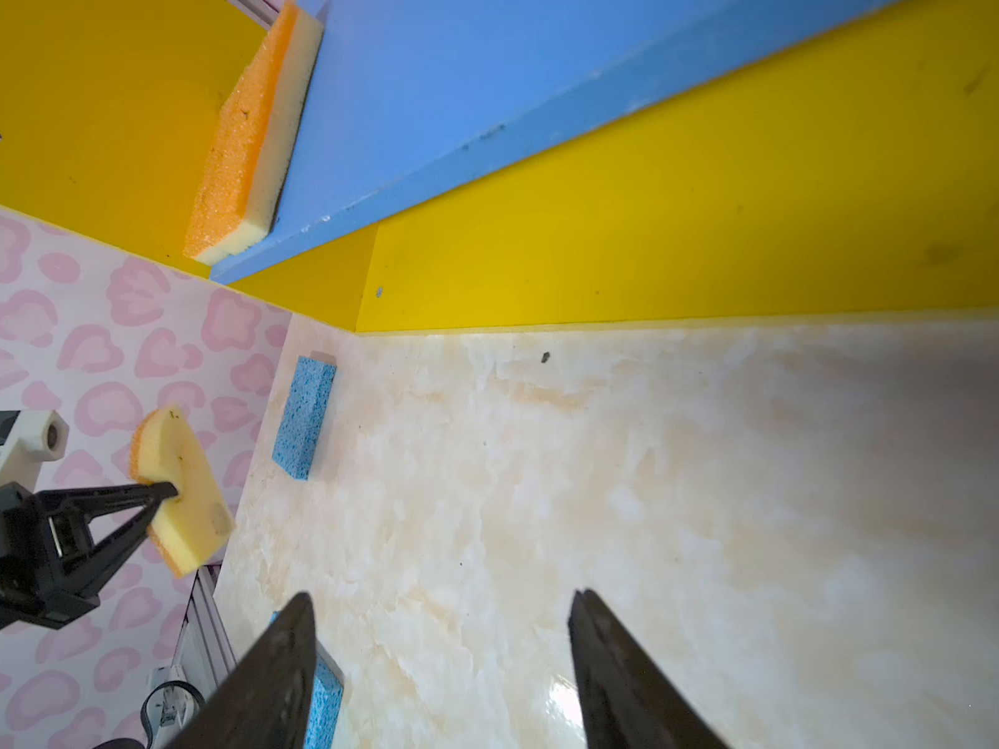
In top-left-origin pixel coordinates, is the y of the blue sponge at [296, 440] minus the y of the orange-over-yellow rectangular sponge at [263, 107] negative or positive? positive
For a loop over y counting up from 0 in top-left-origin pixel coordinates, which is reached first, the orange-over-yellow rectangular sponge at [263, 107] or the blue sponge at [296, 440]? the orange-over-yellow rectangular sponge
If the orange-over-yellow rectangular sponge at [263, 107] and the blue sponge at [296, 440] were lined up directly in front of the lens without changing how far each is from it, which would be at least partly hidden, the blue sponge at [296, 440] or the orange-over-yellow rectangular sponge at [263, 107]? the blue sponge
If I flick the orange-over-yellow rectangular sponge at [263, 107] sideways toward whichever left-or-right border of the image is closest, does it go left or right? left
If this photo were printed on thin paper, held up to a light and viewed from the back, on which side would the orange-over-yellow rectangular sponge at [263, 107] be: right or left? right
